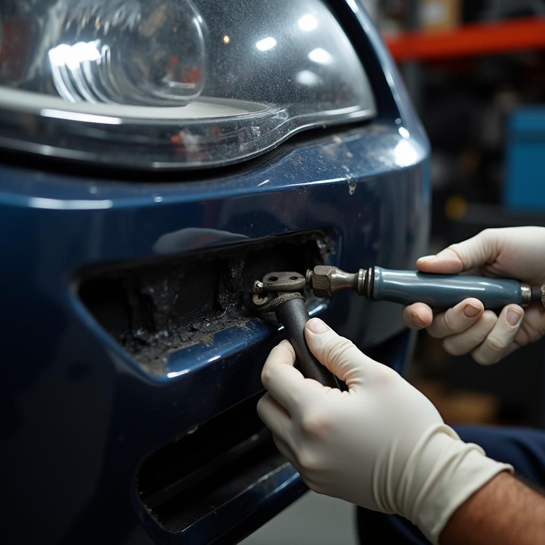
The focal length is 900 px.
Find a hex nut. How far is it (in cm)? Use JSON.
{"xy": [322, 280], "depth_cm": 60.2}
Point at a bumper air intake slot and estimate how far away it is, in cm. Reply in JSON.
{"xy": [207, 467], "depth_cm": 63.5}
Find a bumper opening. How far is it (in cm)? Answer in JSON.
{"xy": [189, 293], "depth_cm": 55.4}
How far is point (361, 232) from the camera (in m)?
0.646
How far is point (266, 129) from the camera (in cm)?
58.3
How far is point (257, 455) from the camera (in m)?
0.676
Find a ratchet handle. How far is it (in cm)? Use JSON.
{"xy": [445, 288], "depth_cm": 64.1}
